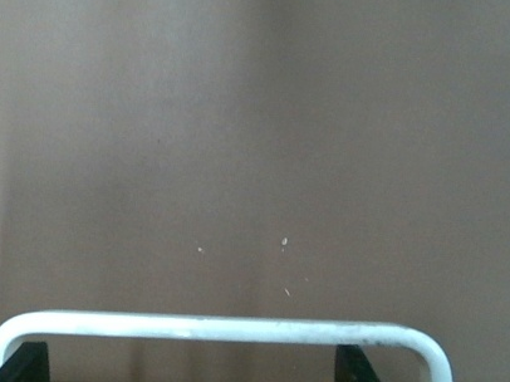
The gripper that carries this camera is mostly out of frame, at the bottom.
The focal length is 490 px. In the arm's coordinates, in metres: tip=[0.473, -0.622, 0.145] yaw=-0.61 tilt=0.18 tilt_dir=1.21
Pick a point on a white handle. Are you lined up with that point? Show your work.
White handle: pixel (40, 322)
Where the gripper would land: (218, 303)
Offset right in the picture ≈ -0.057 m
Offset up in the picture ≈ 0.014 m, ignoring height (the point only appears below the landing spot because of the viewpoint)
Picture right, in the arm's axes = (cos(yaw), sin(yaw)) = (cos(-0.61), sin(-0.61)) = (0.820, -0.573)
Picture up, in the arm's axes = (-sin(yaw), cos(yaw)) = (0.573, 0.820)
Move = offset right · picture right + offset up · picture up = -0.057 · (0.820, -0.573) + 0.014 · (0.573, 0.820) = (-0.039, 0.044) m
Target = tip + move = (0.473, -0.622) + (-0.039, 0.044) = (0.434, -0.578) m
Length of the move = √((-0.039)² + 0.044²) = 0.059 m
Lined up (within 0.02 m)? 0.059 ≥ 0.02, so no
